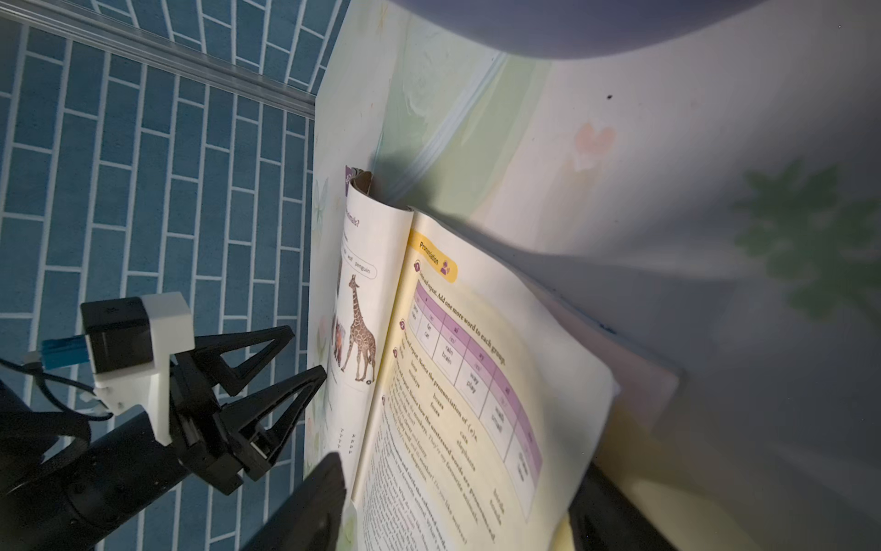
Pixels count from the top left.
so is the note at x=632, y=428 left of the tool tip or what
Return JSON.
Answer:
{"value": false}
